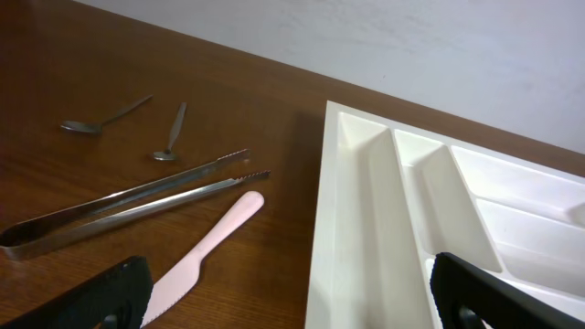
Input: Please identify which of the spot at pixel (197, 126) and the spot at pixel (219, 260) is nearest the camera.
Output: The spot at pixel (219, 260).
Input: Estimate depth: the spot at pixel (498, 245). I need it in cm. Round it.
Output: 35 cm.
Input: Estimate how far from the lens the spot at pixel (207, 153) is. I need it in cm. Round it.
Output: 34 cm.
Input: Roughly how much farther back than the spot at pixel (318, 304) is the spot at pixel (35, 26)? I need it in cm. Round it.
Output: 27 cm.
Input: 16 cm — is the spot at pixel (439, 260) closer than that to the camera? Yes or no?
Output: Yes.
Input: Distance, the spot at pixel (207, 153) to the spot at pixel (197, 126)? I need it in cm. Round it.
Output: 5 cm.
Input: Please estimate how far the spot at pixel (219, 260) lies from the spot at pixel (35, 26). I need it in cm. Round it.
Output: 50 cm.
